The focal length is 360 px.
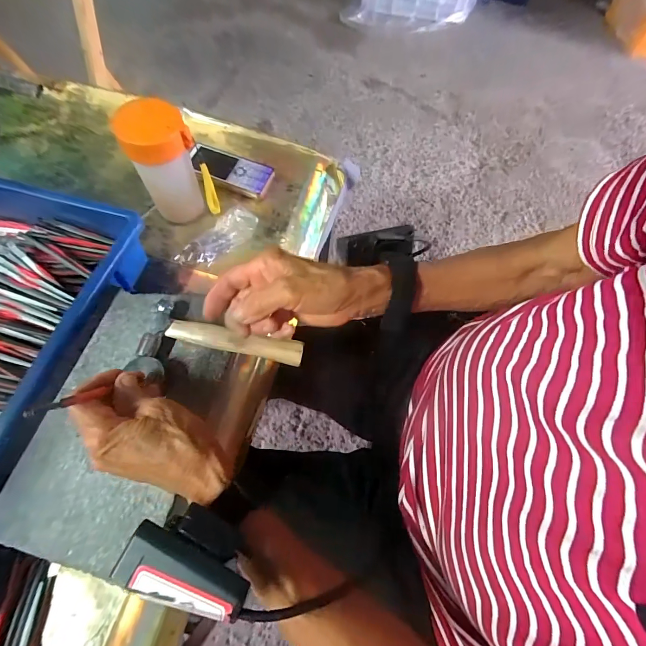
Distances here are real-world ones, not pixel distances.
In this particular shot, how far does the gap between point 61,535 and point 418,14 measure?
2.22 m

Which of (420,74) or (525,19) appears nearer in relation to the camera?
(420,74)

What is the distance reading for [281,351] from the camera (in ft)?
1.11

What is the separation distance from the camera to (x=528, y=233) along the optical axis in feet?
3.94

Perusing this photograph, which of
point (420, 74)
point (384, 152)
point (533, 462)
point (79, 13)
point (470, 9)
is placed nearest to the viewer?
point (533, 462)

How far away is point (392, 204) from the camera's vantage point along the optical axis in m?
1.23

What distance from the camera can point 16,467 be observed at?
0.29 m

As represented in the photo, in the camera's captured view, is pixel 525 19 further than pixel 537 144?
Yes

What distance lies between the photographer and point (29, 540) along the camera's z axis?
27.0cm

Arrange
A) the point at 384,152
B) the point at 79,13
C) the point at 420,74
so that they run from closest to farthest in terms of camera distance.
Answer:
the point at 79,13
the point at 384,152
the point at 420,74

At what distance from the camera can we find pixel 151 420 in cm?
23.2

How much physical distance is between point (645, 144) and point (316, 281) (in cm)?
179.9

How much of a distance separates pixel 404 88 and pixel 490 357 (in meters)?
1.64

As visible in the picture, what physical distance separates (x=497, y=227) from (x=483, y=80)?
30.88 inches

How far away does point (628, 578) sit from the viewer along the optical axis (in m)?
0.14

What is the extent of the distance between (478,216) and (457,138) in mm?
407

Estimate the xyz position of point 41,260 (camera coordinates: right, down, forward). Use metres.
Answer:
(-0.298, -0.066, 0.379)

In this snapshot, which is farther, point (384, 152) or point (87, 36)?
point (384, 152)

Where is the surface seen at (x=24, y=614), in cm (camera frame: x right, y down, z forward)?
(-24.2, 23.6, 29.0)

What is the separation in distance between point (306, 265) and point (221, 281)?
0.247 ft

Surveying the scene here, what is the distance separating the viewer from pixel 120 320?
1.162 ft

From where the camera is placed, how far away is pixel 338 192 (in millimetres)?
552

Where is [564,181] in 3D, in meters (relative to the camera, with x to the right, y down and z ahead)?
(0.868, -0.508, 1.285)
